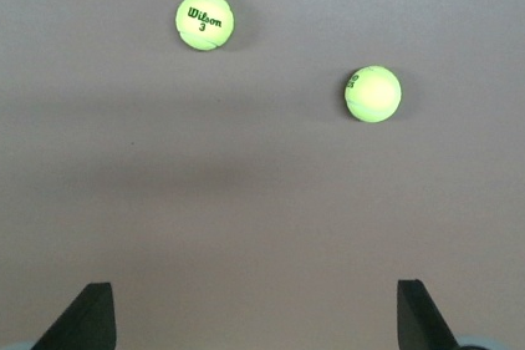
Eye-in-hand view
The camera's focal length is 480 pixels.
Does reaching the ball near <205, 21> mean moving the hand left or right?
left
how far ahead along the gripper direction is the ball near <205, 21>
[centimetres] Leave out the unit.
40.8
